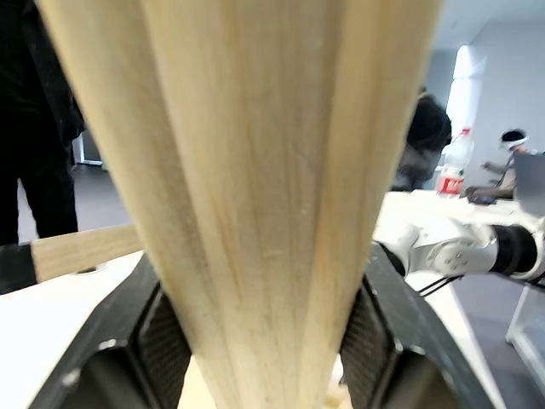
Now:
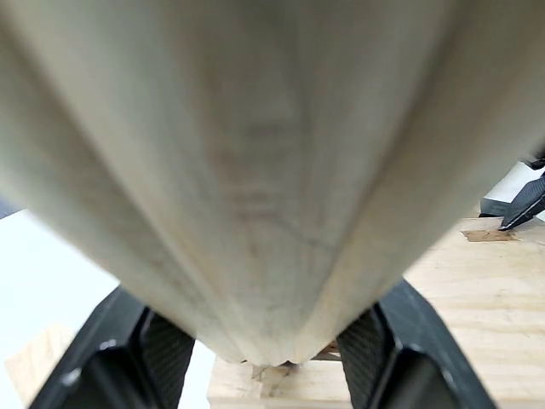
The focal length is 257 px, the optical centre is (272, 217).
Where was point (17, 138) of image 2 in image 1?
out of view
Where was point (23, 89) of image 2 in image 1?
out of view
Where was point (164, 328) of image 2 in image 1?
on the gripper
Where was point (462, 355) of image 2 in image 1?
on the gripper
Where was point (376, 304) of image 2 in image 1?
on the gripper
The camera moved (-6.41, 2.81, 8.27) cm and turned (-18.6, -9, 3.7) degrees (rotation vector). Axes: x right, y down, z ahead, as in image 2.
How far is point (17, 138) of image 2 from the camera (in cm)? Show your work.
Same point in image 1: out of view, so can't triangulate
Depth ≈ 3.5 cm
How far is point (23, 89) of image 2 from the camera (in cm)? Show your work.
Same point in image 1: out of view, so can't triangulate
Depth ≈ 3.2 cm
